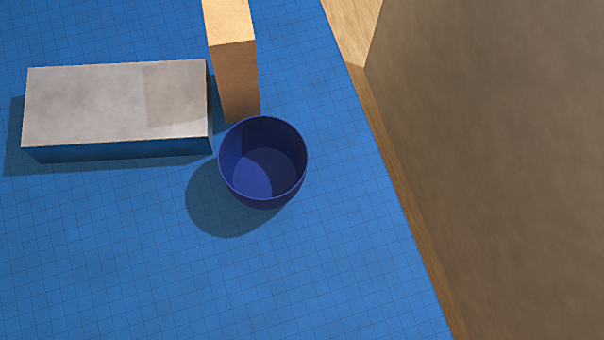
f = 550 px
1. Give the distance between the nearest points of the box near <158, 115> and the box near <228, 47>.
1 centimetre
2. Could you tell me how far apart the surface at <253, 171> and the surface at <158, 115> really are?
15 centimetres
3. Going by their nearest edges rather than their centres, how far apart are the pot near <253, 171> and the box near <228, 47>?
4 centimetres
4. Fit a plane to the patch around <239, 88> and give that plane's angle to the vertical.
0°
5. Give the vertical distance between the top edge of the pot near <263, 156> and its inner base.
9 centimetres
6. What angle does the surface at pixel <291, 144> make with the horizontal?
81°
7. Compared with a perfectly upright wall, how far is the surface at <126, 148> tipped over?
0°
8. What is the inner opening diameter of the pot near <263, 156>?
11 centimetres
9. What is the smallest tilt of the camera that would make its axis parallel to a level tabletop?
71°
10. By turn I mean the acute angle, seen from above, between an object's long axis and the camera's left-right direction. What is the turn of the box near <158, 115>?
5°
